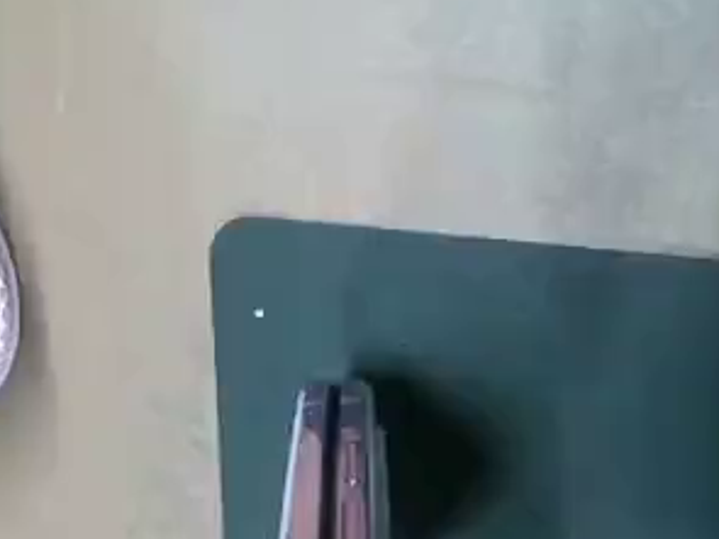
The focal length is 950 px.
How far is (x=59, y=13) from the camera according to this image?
0.241m

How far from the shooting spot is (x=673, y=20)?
184mm

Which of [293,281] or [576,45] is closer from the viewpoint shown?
[576,45]

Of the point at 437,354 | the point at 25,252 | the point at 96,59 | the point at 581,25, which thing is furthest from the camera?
the point at 25,252

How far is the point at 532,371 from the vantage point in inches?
8.17

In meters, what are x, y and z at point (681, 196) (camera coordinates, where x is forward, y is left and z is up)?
(0.189, -0.064, 0.014)

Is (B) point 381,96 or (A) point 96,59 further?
(A) point 96,59

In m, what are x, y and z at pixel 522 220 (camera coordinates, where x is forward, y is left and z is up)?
(0.203, -0.035, 0.010)

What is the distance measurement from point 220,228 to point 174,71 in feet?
0.123

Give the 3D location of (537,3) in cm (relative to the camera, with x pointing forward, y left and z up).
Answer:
(19.4, -3.6, 5.2)

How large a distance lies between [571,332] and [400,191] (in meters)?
0.049

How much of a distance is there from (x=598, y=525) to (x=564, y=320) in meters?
0.048

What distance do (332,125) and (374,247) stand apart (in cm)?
2.8

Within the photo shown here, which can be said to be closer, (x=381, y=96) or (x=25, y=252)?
(x=381, y=96)

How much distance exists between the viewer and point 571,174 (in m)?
0.197

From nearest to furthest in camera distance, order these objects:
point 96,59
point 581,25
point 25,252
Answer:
point 581,25
point 96,59
point 25,252

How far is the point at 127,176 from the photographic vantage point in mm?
242

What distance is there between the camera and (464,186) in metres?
0.207

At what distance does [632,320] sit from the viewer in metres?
0.197

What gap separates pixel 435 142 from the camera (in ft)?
0.681

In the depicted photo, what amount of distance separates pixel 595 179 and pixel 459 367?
0.170 ft

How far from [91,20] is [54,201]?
0.047 m

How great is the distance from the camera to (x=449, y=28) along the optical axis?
0.664ft
